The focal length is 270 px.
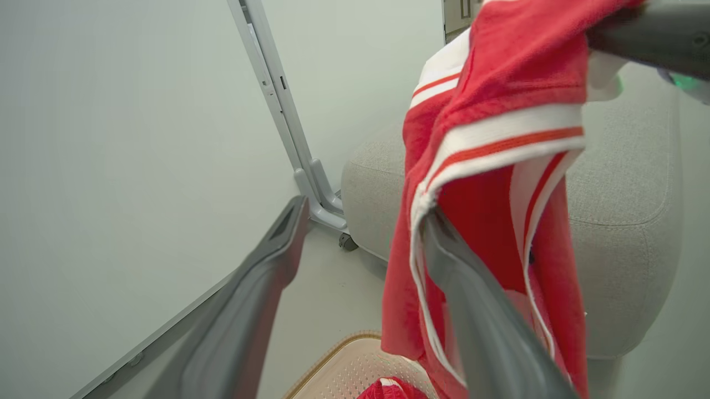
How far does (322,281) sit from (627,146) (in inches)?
26.79

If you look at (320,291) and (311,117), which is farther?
(311,117)

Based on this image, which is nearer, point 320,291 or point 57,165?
point 57,165

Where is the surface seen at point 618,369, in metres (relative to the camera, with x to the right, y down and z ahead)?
(0.448, 0.303, 0.430)

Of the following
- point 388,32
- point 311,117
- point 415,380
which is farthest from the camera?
point 388,32

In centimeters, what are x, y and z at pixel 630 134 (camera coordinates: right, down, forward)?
(41.0, -8.6, 38.6)

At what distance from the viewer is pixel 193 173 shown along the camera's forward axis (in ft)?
2.046

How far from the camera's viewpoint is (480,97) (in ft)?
0.279

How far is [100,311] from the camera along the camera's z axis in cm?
53.8

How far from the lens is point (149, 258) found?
59.0 centimetres

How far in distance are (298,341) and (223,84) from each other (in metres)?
0.622

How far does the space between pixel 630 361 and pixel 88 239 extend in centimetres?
101.2

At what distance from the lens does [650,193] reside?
30.9 cm

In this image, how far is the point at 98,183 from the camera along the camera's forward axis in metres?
0.499

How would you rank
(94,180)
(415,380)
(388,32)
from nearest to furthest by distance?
(415,380)
(94,180)
(388,32)

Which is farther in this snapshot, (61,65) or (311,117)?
(311,117)

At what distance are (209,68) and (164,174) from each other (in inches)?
10.13

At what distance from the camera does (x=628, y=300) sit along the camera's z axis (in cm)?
30.5

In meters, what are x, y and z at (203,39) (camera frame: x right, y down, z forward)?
(-0.331, -0.334, 0.582)

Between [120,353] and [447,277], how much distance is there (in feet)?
2.683

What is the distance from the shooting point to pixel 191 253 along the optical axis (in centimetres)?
65.6

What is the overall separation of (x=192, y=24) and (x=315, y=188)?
20.77 inches

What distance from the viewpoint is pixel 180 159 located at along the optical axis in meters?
0.598
